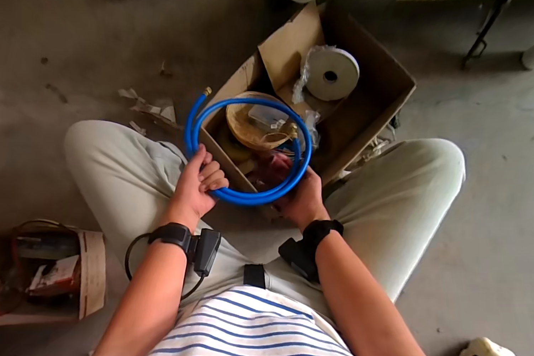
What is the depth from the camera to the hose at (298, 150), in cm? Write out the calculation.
Edges: (184, 146), (312, 146)
True size across the line of sight ≈ 24.9 cm
Apparent size = 312 − 184 = 128 px
Focal length ≈ 280 px
Depth = focal length × true size / apparent size = 280 × 24.9 / 128 = 54.5 cm
